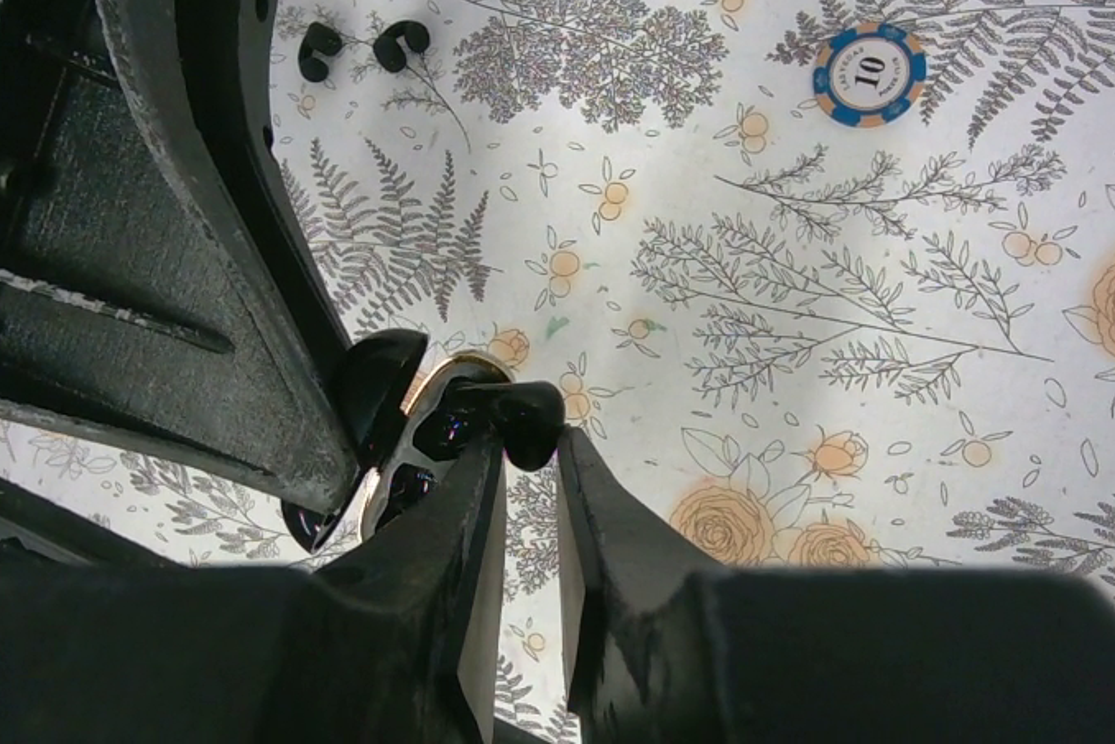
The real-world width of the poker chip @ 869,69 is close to 4.0 cm.
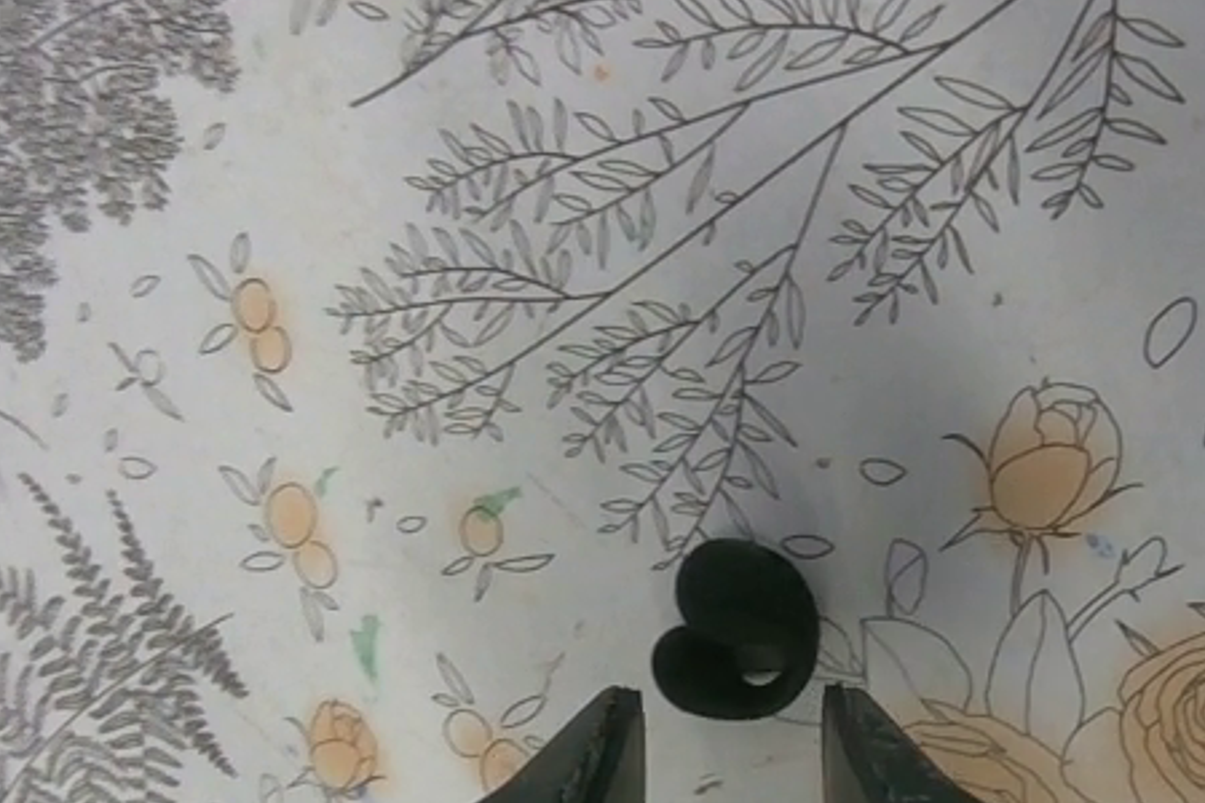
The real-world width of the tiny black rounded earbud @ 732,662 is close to 1.9 cm.
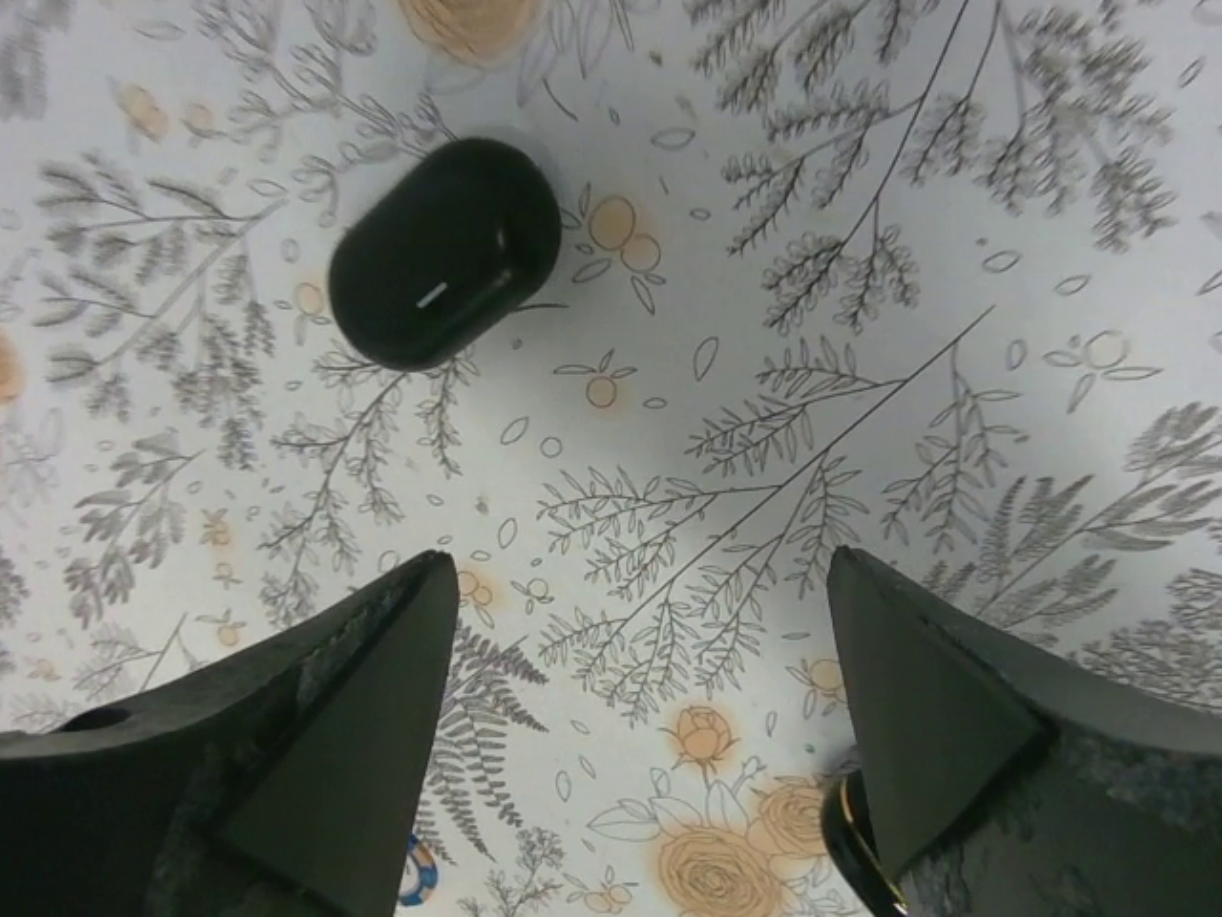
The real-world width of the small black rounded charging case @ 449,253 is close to 3.8 cm.
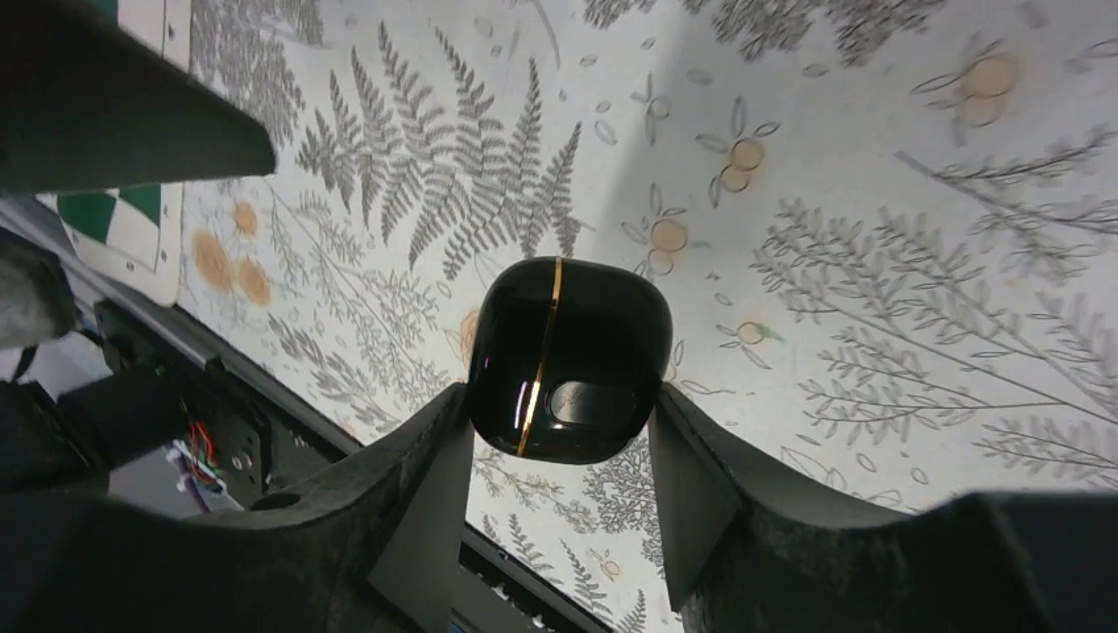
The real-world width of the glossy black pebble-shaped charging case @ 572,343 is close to 4.2 cm.
